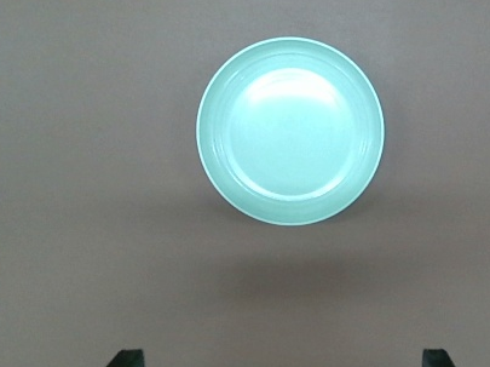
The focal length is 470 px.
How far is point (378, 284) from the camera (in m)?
0.549
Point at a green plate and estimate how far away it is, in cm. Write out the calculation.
Position in the image: (290, 130)
Opposite edges: (196, 132), (384, 132)
Apparent size = 384 - 196 = 188 px
Physical size ~ 19.8 cm
Depth = focal length * physical size / apparent size = 470 * 19.8 / 188 = 49.5 cm
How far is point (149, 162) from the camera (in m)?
0.520
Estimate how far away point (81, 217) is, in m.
0.527
